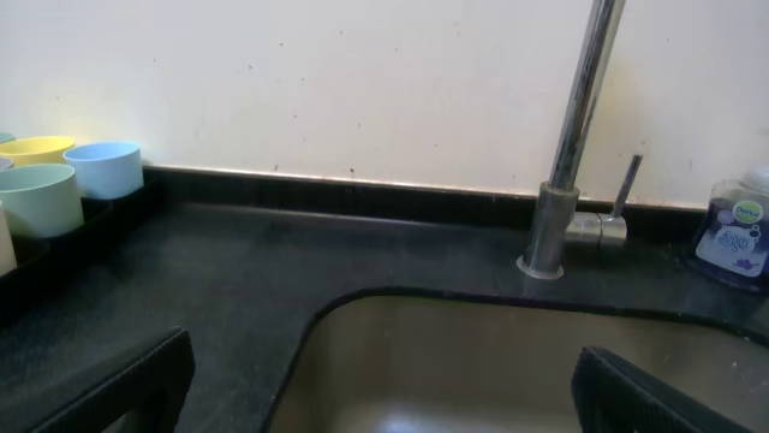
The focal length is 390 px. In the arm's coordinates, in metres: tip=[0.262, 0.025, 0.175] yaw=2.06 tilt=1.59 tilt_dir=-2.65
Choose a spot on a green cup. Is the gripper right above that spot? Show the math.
Green cup: at (39, 187)
Spot straight below the gripper: below the image
Gap right in the image ≈ -0.321 m
Gap up in the image ≈ 0.254 m
Image right, in the arm's axes = (cos(yaw), sin(yaw)) = (cos(2.06), sin(2.06)) = (-0.470, 0.883)
Image up, in the arm's axes = (-sin(yaw), cos(yaw)) = (-0.883, -0.470)
Move = gap right × image right + gap up × image up = -0.321 × (-0.470, 0.883) + 0.254 × (-0.883, -0.470) = (-0.073, -0.403) m
Goal = tip + move = (0.262, 0.025) + (-0.073, -0.403) = (0.189, -0.378) m
Distance to move = √((-0.073)² + (-0.403)²) = 0.410 m
Lined up (within 0.02 m)? 0.410 ≥ 0.02, so no
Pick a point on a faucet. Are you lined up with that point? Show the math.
Faucet: at (561, 226)
Spot straight below the gripper: below the image
Gap right in the image ≈ 0.170 m
Gap up in the image ≈ 0.266 m
Image right, in the arm's axes = (cos(yaw), sin(yaw)) = (cos(2.06), sin(2.06)) = (-0.470, 0.883)
Image up, in the arm's axes = (-sin(yaw), cos(yaw)) = (-0.883, -0.470)
Move = gap right × image right + gap up × image up = 0.170 × (-0.470, 0.883) + 0.266 × (-0.883, -0.470) = (-0.315, 0.025) m
Goal = tip + move = (0.262, 0.025) + (-0.315, 0.025) = (-0.053, 0.050) m
Distance to move = √((-0.315)² + 0.025²) = 0.316 m
Lined up (within 0.02 m)? 0.316 ≥ 0.02, so no
